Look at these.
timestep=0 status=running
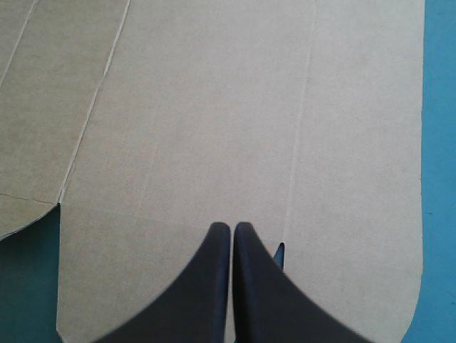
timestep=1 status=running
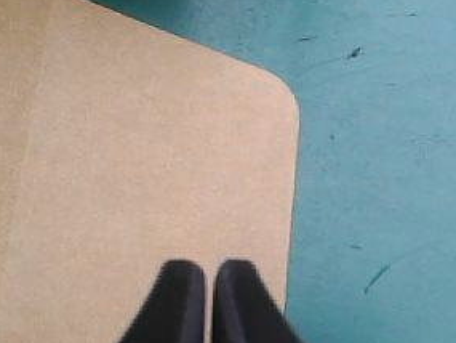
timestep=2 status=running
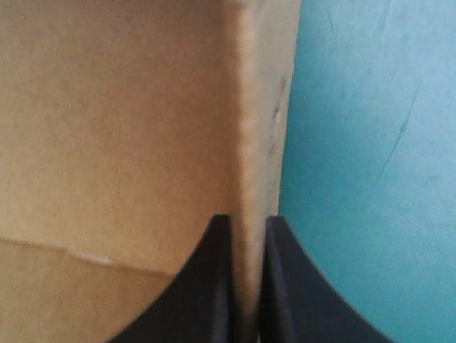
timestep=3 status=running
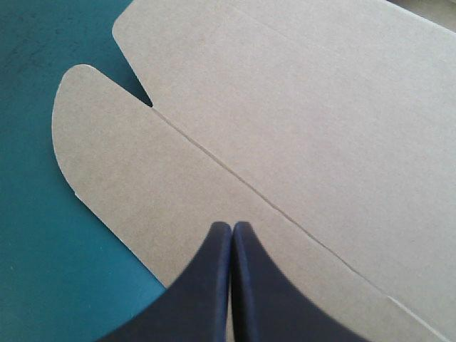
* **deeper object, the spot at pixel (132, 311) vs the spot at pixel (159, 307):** the spot at pixel (132, 311)
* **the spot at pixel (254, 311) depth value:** 70 mm
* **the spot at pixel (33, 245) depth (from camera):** 278 mm
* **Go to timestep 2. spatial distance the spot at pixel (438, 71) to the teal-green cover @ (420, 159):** 39 mm
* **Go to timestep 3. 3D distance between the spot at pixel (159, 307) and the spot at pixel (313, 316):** 30 mm
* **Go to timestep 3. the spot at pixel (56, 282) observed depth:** 264 mm
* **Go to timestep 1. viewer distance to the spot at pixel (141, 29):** 291 mm
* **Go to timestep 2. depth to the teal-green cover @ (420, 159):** 210 mm
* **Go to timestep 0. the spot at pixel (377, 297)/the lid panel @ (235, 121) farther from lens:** the lid panel @ (235, 121)
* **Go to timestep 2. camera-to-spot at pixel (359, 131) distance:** 212 mm
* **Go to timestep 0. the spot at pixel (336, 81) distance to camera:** 315 mm
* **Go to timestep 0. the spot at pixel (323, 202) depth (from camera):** 281 mm
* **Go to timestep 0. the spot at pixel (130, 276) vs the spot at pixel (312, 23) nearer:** the spot at pixel (130, 276)
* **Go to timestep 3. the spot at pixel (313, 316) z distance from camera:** 68 mm
